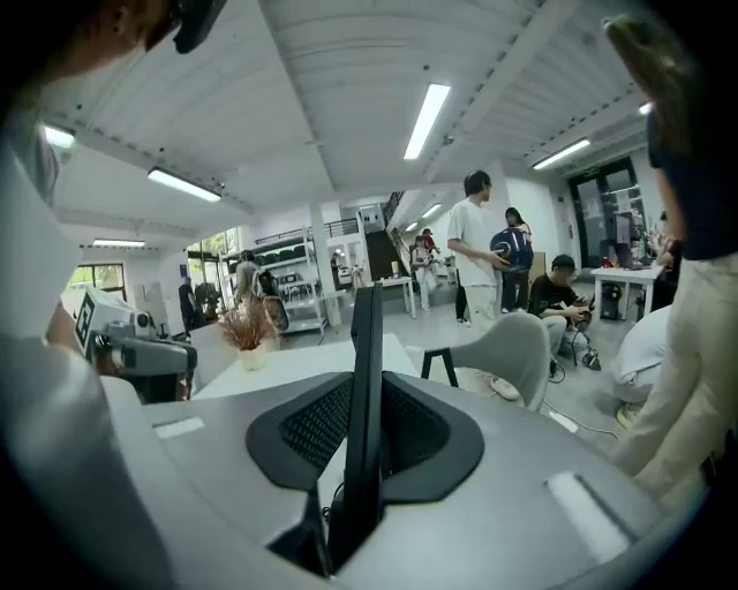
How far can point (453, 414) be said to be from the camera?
0.211ft

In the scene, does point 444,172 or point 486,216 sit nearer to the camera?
point 486,216

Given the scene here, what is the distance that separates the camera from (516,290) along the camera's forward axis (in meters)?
2.250

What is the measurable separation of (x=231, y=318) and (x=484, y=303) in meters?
1.409

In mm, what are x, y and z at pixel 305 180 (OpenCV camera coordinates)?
(-1187, -2041, 2933)

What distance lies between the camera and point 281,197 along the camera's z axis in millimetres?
3378

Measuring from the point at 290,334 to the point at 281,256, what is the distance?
5.177ft

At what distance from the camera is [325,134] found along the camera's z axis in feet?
6.057

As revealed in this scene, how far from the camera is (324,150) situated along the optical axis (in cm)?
217.7

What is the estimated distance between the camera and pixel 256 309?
1.840ft

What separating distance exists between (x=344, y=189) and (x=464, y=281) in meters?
3.278

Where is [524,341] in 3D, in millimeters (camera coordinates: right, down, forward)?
(549, 191, 478)

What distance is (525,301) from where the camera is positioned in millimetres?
2149

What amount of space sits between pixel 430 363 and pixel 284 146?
2931 mm

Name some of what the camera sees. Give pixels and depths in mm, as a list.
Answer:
- chair [507, 345]: 550 mm
- dry plant [247, 325]: 535 mm

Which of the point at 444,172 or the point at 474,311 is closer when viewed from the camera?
the point at 474,311

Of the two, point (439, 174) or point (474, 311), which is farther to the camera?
point (439, 174)

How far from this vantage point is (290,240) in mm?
3190
